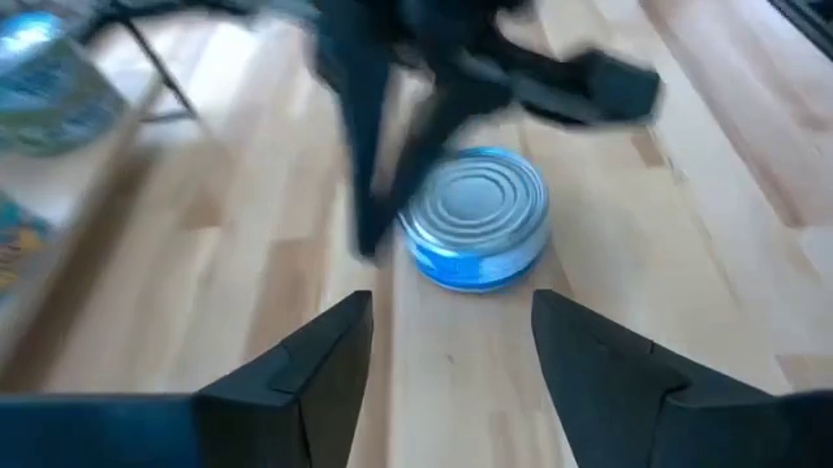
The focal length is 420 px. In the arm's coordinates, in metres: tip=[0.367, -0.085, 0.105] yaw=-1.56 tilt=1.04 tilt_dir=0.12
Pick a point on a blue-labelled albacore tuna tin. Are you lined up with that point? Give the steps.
Blue-labelled albacore tuna tin: at (475, 225)
Spot straight below the gripper: (484, 428)
Gap right in the image ≈ 0.006 m, ignoring height (the point only appears left of the landing spot because of the viewpoint)
Gap up in the image ≈ 0.087 m
Image right, in the arm's axes = (cos(yaw), sin(yaw)) = (cos(-1.56), sin(-1.56)) = (0.011, -1.000)
Image up, in the arm's axes = (-sin(yaw), cos(yaw)) = (1.000, 0.011)
Move = gap right · image right + gap up · image up = 0.006 · (0.011, -1.000) + 0.087 · (1.000, 0.011) = (0.087, -0.005) m
New position = tip + move = (0.367, -0.085) + (0.087, -0.005) = (0.454, -0.090) m
Distance to move = √(0.087² + (-0.005)²) = 0.087 m
Lined up (within 0.02 m)? 0.087 ≥ 0.02, so no
